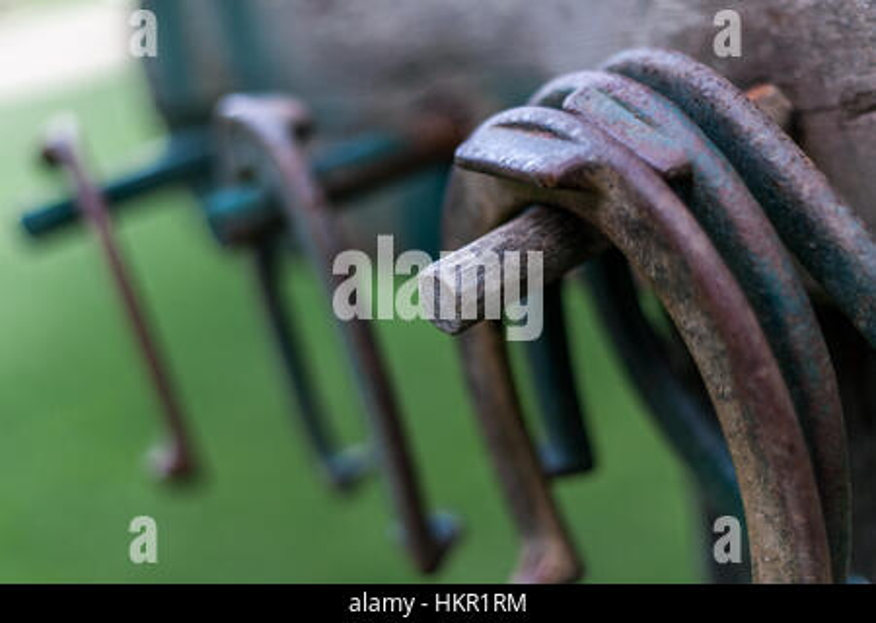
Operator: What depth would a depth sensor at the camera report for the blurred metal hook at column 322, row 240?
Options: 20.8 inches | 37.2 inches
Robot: 20.8 inches
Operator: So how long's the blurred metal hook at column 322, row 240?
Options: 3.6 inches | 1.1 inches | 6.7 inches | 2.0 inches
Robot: 6.7 inches
